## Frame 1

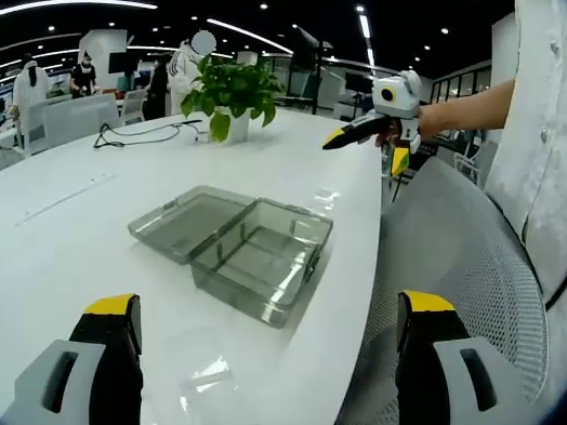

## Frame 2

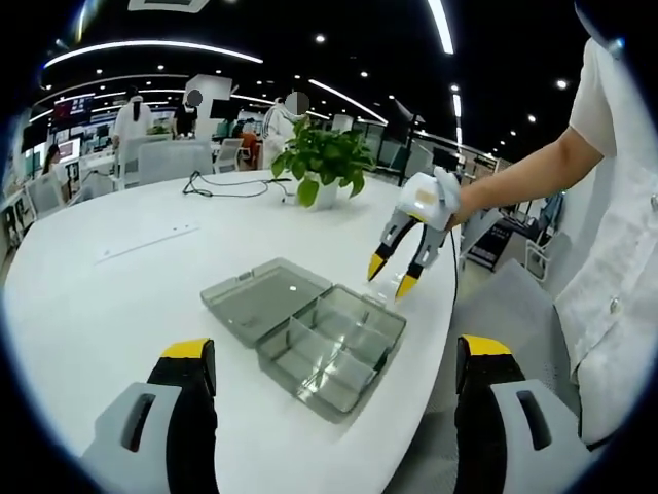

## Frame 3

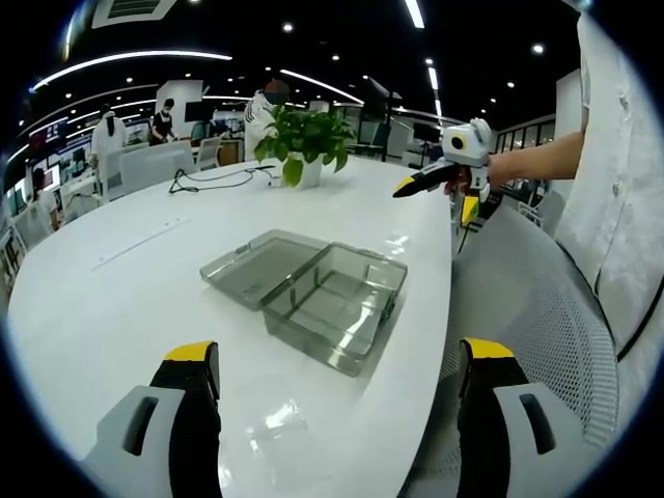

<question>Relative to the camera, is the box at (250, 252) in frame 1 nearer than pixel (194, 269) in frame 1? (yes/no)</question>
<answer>No</answer>
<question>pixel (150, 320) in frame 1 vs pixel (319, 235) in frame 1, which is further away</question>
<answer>Pixel (319, 235) in frame 1</answer>
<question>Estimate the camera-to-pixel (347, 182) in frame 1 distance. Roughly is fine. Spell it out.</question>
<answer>Fifty-six centimetres</answer>
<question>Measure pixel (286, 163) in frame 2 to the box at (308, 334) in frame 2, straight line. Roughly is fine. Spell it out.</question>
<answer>Fifty-nine centimetres</answer>
